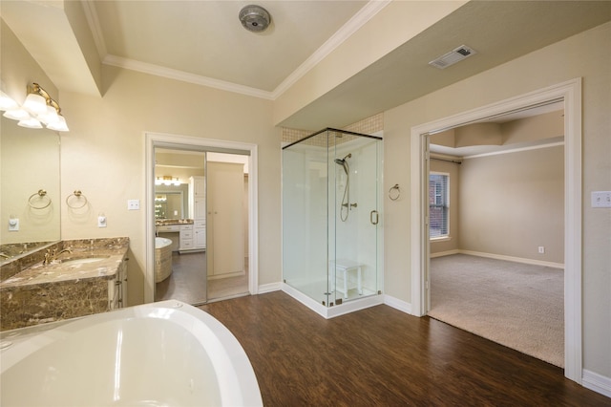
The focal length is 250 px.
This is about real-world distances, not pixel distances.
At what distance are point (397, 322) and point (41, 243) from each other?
3.42 m

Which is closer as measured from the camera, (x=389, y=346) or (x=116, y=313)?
(x=116, y=313)

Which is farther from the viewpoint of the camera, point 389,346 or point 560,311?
point 560,311

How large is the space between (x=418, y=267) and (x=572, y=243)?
1295 mm

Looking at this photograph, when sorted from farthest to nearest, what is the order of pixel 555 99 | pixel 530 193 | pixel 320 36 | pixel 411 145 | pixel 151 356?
pixel 530 193
pixel 411 145
pixel 320 36
pixel 555 99
pixel 151 356

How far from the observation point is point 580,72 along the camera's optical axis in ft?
5.83

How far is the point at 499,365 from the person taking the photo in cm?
201

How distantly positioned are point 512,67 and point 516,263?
5044mm

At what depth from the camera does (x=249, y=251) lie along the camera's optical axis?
3.62 meters

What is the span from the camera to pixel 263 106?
12.0 feet

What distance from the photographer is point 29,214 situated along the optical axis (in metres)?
2.00

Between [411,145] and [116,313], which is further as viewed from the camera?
[411,145]

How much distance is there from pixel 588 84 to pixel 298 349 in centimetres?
294

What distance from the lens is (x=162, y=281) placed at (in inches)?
143

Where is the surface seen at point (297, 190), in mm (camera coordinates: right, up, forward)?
(-121, 192, 3793)

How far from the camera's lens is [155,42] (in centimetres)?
249

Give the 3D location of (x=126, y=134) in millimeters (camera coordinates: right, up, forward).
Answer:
(-1985, 768, 2826)

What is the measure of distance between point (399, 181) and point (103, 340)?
302 centimetres

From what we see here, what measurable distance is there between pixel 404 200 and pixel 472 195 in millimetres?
4596

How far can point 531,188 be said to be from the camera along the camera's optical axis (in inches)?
215

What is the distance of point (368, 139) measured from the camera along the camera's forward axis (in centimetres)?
340

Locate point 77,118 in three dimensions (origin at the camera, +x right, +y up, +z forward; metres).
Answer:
(-2.33, 0.87, 2.61)

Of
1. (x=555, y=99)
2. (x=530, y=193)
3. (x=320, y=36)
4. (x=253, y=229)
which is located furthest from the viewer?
(x=530, y=193)
